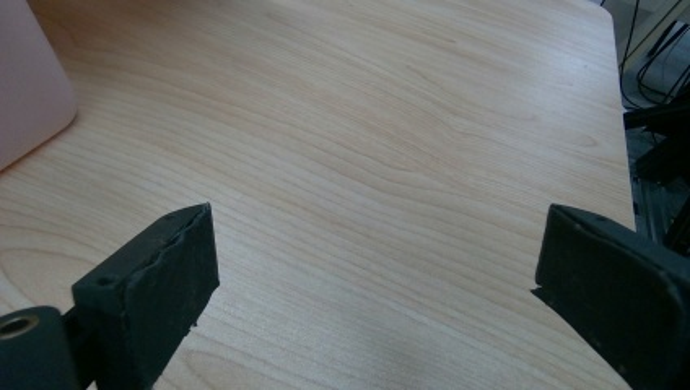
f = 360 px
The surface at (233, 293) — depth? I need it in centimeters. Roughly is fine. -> Roughly 14 cm
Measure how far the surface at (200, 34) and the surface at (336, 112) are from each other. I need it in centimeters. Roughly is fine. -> Roughly 11 cm
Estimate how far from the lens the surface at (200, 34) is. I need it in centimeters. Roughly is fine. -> Roughly 24 cm
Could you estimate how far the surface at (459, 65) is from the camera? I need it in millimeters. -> Roughly 265 mm
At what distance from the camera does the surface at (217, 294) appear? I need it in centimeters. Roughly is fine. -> Roughly 14 cm
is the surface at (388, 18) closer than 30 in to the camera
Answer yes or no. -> Yes
